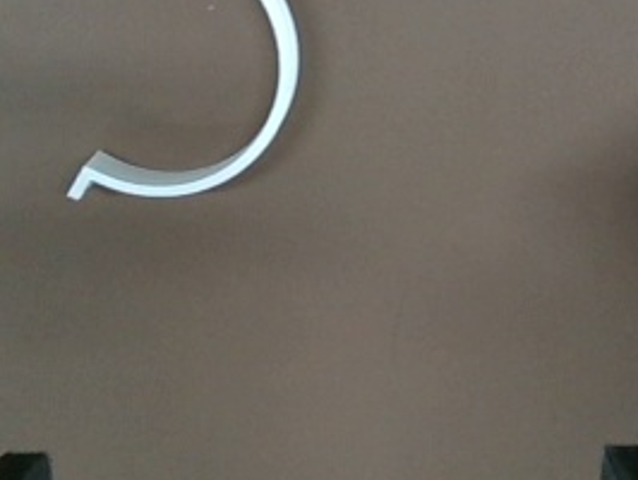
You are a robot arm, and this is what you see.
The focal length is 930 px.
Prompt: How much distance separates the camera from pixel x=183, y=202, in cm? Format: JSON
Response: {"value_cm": 57.4}

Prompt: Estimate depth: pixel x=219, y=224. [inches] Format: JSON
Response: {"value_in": 22.7}

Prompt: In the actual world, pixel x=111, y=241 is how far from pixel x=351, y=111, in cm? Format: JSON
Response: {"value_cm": 17.0}

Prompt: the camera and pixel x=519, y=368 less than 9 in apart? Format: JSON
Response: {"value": false}

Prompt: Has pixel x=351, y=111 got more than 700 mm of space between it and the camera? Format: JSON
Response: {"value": false}

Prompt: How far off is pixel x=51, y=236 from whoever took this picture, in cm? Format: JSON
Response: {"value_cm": 59.0}

